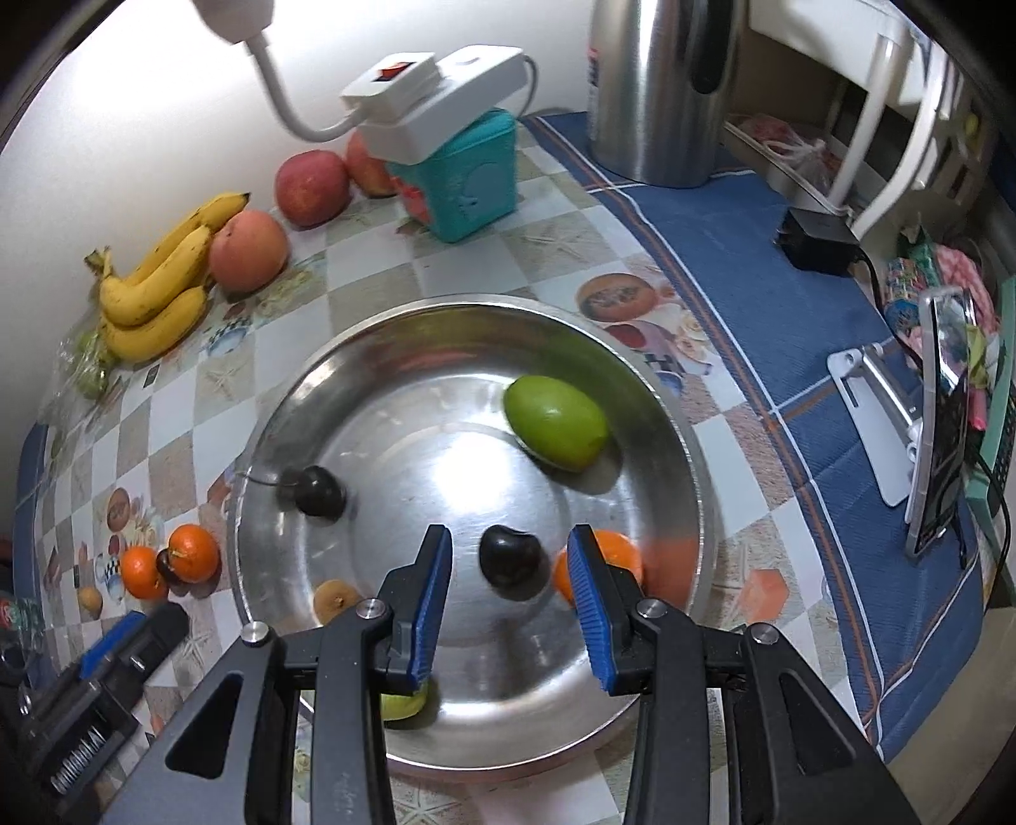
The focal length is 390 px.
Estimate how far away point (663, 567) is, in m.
0.162
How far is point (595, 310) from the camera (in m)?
0.228
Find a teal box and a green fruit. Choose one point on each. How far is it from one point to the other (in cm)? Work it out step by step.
Teal box: pixel (463, 187), depth ≈ 22.0 cm
Green fruit: pixel (552, 416), depth ≈ 17.2 cm
Difference across the image ≈ 16.4 cm
Depth difference = 22.0 - 17.2 = 4.8 cm
Total distance = √(difference across the image² + depth difference²) = √(16.4² + 4.8²) = 17.1 cm
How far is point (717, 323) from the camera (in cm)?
21.9
